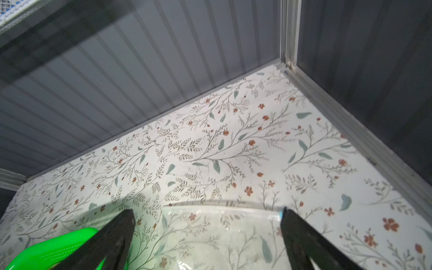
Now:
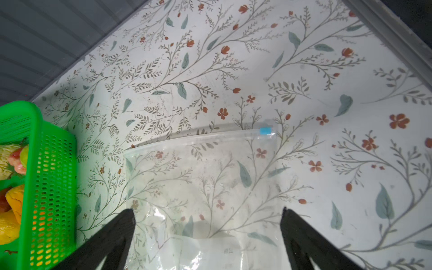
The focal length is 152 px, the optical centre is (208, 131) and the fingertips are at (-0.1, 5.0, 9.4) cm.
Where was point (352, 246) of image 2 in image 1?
out of view
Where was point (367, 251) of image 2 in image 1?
out of view
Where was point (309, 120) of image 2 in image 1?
[319, 210]
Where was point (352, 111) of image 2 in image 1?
[352, 209]
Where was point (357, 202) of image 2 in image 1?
out of view
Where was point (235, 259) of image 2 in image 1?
out of view
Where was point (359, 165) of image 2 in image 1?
[364, 259]
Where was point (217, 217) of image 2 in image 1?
out of view
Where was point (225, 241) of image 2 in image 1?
out of view
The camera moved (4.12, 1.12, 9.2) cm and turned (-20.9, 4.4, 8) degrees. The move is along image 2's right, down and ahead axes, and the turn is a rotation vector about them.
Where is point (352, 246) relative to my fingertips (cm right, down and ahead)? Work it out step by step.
Same point in image 1: out of view, so can't triangulate
Depth ≈ 15.7 cm
Right of the camera ≈ 15.0 cm
Down from the camera ≈ 11.2 cm
Offset = (right, down, depth) - fingertips = (15.0, 11.2, 15.7) - (-0.1, 5.0, 9.4) = (15.1, 6.2, 6.3) cm
Would the fingertips close on that exact spot? no
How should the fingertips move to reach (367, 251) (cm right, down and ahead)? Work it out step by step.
Same point in image 1: out of view, so can't triangulate
Depth ≈ 15.3 cm
Right of the camera ≈ 16.1 cm
Down from the camera ≈ 11.4 cm
Offset = (right, down, depth) - fingertips = (16.1, 11.4, 15.3) - (-0.1, 5.0, 9.4) = (16.2, 6.4, 5.9) cm
Would the fingertips close on that exact spot? no
